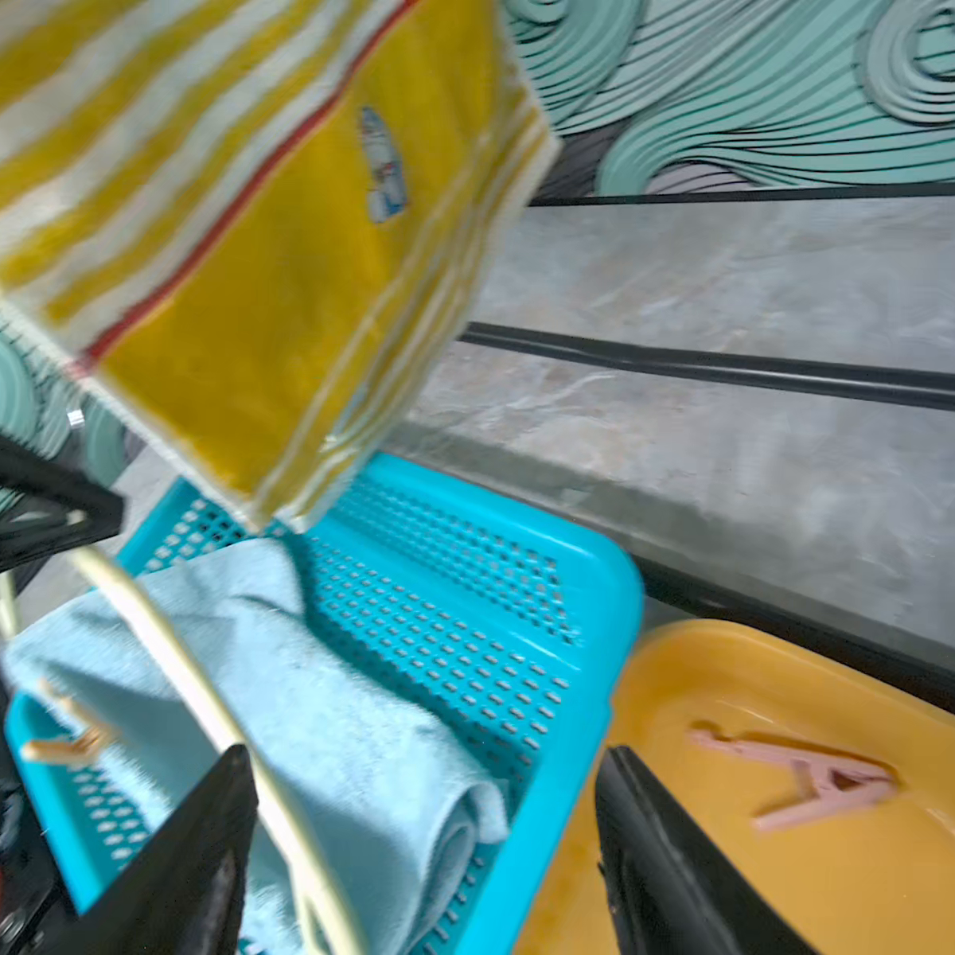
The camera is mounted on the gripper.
<question>How far off are the gripper fingertips from the blue towel at (400, 797)? (in centimeters)</question>
<answer>about 23.0 centimetres</answer>
<question>How far away is the pink clothespin at (851, 784) from the hand's fingertips? (in centimeters)</question>
<answer>about 25.5 centimetres</answer>
<question>How far ahead of the fingertips, along the approach axis, is the teal basket at (480, 602)? (in centimeters)</question>
<answer>about 22.0 centimetres</answer>
